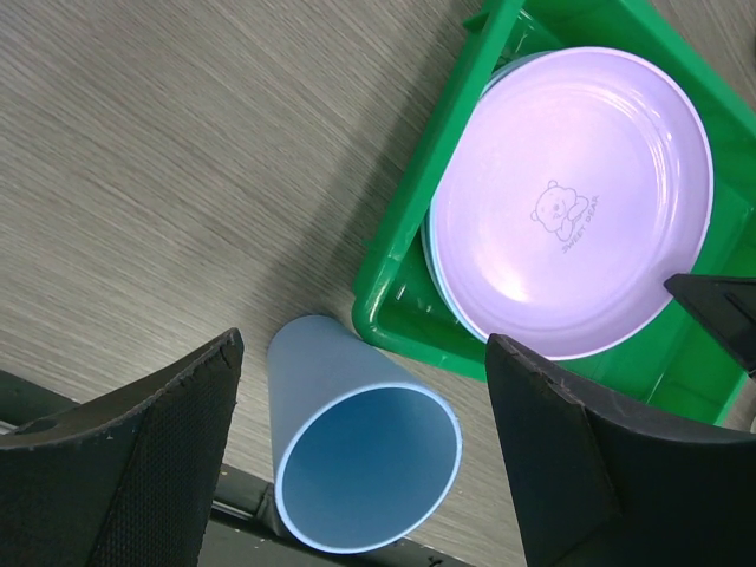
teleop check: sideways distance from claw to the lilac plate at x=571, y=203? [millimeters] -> 138 millimeters right
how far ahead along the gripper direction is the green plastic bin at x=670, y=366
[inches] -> 5.7 inches
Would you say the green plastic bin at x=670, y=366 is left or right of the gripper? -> right
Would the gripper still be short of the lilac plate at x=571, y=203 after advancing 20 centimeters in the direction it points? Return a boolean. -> false
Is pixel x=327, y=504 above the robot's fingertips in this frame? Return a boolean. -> false
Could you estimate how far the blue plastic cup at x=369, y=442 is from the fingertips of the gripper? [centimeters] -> 13.4 centimeters
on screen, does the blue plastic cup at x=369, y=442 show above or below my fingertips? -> below
